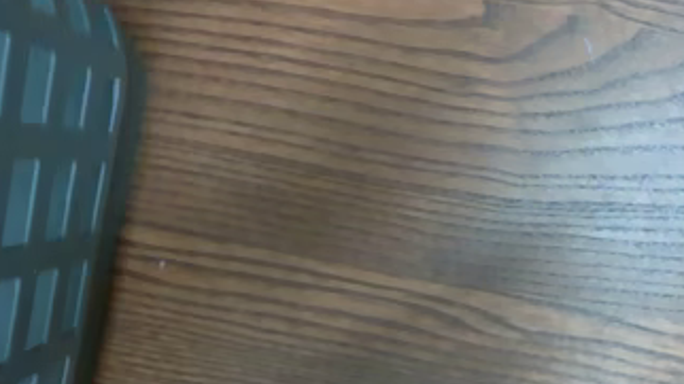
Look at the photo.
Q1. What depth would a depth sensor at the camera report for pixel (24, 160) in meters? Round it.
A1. Approximately 0.22 m.

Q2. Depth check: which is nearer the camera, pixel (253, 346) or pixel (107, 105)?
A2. Pixel (107, 105).

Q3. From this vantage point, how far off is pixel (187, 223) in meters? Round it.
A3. Approximately 0.31 m.

